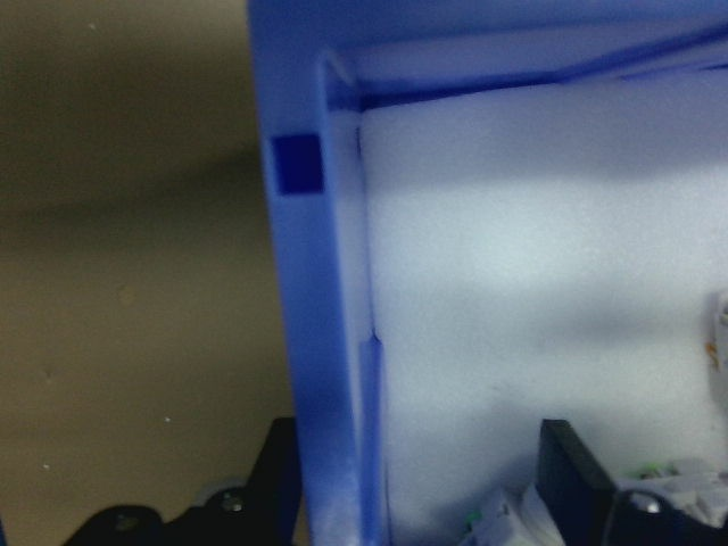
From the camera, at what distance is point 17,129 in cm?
21.3

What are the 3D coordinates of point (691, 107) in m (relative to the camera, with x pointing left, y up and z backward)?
(-0.112, 0.058, -0.182)

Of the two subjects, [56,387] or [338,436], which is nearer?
[338,436]

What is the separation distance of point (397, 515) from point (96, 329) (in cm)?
15.4

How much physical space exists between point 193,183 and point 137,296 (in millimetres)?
56

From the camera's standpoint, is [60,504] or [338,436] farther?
[60,504]

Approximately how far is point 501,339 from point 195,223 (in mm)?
132

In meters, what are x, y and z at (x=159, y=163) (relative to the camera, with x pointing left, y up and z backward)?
(0.085, 0.045, -0.213)

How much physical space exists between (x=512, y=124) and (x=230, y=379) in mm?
156

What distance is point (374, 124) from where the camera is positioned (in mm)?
185

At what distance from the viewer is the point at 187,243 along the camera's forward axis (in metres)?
0.220

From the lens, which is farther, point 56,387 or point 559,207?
point 56,387

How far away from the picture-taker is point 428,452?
217mm

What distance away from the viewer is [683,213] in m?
0.191

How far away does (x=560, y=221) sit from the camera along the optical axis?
7.61 inches

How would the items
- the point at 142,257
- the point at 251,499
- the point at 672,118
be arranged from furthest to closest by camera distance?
the point at 142,257 > the point at 672,118 > the point at 251,499

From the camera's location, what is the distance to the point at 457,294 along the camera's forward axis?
20.0 cm

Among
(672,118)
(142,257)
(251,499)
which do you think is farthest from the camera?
(142,257)

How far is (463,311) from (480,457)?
0.064 metres

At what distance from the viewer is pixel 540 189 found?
0.191 meters

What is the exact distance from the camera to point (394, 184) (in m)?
0.190

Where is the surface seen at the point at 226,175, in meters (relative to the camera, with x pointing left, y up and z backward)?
(0.057, 0.039, -0.212)
